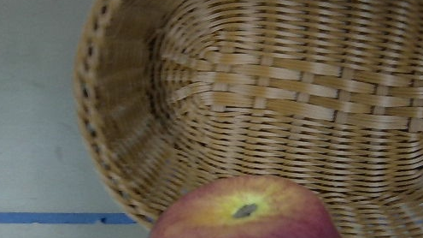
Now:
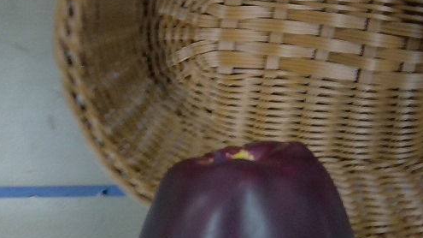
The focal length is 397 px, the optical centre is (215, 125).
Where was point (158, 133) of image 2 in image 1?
[157, 162]
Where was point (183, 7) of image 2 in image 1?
[183, 53]
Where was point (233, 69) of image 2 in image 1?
[225, 108]
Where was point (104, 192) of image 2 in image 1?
[103, 219]
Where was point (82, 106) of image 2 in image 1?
[93, 132]
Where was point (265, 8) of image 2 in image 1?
[254, 56]
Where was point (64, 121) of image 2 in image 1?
[70, 152]
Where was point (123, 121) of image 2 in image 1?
[127, 150]
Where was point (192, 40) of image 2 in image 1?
[190, 81]
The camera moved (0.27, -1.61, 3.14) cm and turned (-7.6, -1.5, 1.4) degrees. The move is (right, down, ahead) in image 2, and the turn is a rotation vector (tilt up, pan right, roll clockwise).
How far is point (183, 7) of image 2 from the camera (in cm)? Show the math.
In image 1: (183, 53)
Lens distortion: small
With the camera's turn undone = (183, 53) rotated by (7.6, 1.5, -1.4) degrees = (190, -2)
Disparity in y = -2 − 7 = -9 px, too small to triangulate
Estimated depth ≈ 26.2 cm
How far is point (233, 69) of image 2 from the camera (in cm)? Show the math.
In image 1: (225, 108)
Lens distortion: small
With the camera's turn undone = (225, 108) rotated by (7.6, 1.5, -1.4) degrees = (235, 54)
Disparity in y = 54 − 69 = -15 px
Pixels from centre = 54 − 125 = -71 px
Depth = (focal length × move down − pixels from centre × move ahead) / disparity = (397 × (-1.61) − (-71) × 3.14) / (-15) = (-639.17 − (-222.94)) / (-15) = -416.23 / (-15) = 27.7 cm
